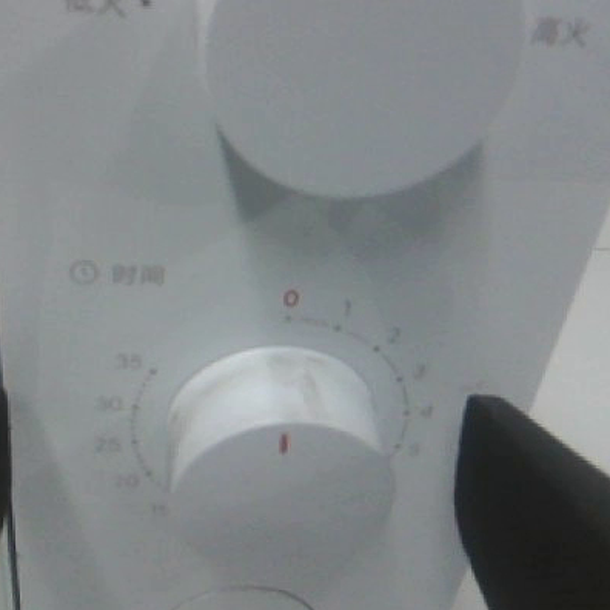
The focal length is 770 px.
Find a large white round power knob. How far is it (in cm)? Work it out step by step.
Location: (365, 40)
Endpoints: (197, 50), (521, 50)
Span in the image = 521 - 197 = 324 px
Real span ≈ 3.6 cm
Depth = focal length * real span / span in the image = 770 * 3.6 / 324 = 8.6 cm
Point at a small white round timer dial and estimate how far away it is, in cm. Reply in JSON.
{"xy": [281, 441], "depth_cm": 11.4}
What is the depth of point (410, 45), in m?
0.085
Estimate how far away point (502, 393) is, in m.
0.135
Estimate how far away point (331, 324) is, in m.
0.123
